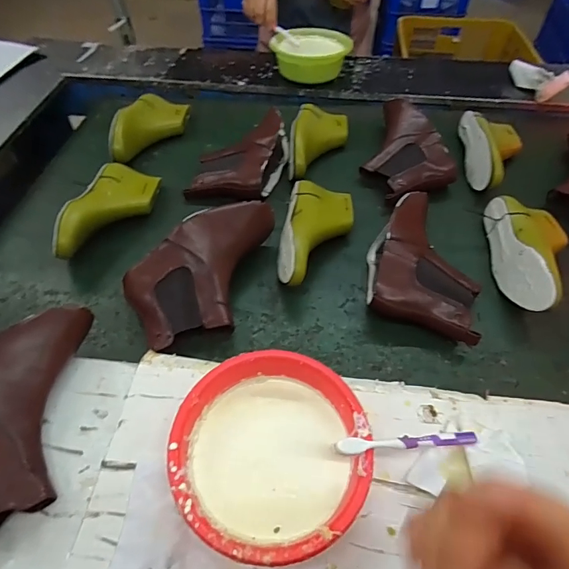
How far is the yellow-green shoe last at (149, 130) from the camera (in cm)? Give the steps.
Opposite edges: (108, 148), (189, 105)
Actual span across the view ≈ 19.4 cm
Apparent span = √((189 − 108)² + (148 − 105)²) = 92 px
Focal length ≈ 410 px
Distance from the camera = focal length × actual span / apparent span = 410 × 19.4 / 92 = 86.5 cm
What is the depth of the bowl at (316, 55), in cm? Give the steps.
Opposite edges: (268, 45), (353, 45)
Actual span across the view ≈ 20.9 cm
Apparent span = 353 − 268 = 85 px
Distance from the camera = focal length × actual span / apparent span = 410 × 20.9 / 85 = 100.8 cm
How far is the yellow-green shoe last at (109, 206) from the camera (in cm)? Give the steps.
Opposite edges: (52, 240), (161, 178)
Actual span across the view ≈ 21.5 cm
Apparent span = √((161 − 52)² + (240 − 178)²) = 125 px
Distance from the camera = focal length × actual span / apparent span = 410 × 21.5 / 125 = 70.5 cm
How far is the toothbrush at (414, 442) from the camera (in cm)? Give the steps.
Opposite edges: (334, 447), (477, 440)
Actual span across the view ≈ 14.4 cm
Apparent span = √((477 − 334)² + (447 − 440)²) = 143 px
Distance from the camera = focal length × actual span / apparent span = 410 × 14.4 / 143 = 41.3 cm
